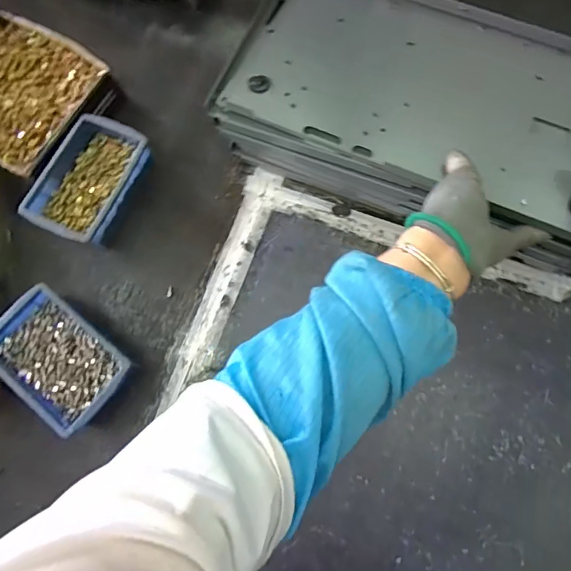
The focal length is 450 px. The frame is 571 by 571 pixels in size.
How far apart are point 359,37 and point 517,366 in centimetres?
41.2

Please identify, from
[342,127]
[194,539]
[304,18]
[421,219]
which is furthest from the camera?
[304,18]

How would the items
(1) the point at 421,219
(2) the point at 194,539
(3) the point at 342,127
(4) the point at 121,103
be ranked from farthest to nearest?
(4) the point at 121,103
(3) the point at 342,127
(1) the point at 421,219
(2) the point at 194,539

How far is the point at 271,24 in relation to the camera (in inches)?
19.89

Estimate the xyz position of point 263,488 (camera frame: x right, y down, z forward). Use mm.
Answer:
(-11, 112, 266)

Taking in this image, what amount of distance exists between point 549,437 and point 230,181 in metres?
0.474

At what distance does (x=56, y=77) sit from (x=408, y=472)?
2.131 feet

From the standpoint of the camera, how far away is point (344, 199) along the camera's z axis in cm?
55.1

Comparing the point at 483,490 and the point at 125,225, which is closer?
the point at 483,490

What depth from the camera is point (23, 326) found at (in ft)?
1.712

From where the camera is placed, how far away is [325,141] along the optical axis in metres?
0.456

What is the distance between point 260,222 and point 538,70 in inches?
14.39

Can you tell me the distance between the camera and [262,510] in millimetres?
261

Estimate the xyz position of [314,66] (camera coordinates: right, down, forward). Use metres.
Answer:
(0.032, -0.245, 0.482)

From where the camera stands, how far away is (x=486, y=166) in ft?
1.408

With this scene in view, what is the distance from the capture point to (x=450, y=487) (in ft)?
1.589

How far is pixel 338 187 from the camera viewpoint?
1.789ft

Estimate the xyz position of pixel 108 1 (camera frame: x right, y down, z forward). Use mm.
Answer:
(-257, -417, 647)

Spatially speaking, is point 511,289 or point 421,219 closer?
point 421,219

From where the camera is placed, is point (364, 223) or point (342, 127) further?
point (364, 223)

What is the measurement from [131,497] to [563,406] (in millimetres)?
454

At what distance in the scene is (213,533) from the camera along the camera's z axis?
232mm

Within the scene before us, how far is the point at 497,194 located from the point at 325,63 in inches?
9.28
